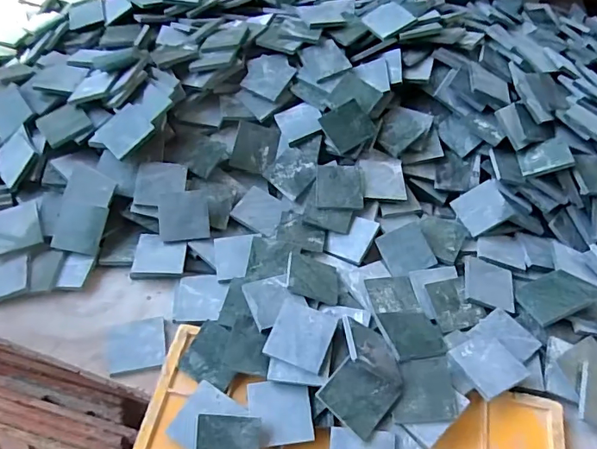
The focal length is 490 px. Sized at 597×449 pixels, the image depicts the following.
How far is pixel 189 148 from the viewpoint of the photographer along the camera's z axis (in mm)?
537

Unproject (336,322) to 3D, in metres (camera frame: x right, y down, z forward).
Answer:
(0.032, 0.081, 0.409)

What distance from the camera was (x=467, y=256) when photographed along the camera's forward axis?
1.606ft

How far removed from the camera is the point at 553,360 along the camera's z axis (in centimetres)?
42.2

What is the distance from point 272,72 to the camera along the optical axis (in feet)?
1.839

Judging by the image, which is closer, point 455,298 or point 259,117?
point 455,298

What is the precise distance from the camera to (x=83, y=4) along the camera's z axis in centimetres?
69.5

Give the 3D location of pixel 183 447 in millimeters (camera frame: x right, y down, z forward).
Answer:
(-92, 179, 395)

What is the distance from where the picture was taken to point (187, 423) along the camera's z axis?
398mm

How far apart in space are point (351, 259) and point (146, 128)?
24.8 centimetres

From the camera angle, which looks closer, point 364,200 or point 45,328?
point 45,328

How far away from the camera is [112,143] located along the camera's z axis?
0.502 meters

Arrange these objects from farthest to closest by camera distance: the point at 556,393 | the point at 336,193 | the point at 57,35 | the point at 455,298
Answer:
the point at 57,35 > the point at 336,193 > the point at 455,298 > the point at 556,393

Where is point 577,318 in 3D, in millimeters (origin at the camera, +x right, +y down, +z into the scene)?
(255, 86, 451)

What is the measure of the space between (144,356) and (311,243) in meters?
0.188

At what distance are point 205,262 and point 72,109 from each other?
0.230 metres

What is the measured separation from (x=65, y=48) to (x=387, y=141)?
0.434 metres

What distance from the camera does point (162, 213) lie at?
0.496 metres

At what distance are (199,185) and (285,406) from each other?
245 millimetres

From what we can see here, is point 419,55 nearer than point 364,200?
No

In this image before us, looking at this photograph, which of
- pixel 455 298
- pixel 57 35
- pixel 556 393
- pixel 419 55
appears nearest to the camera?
pixel 556 393

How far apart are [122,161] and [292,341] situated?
0.258m

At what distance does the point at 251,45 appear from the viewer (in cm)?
58.4
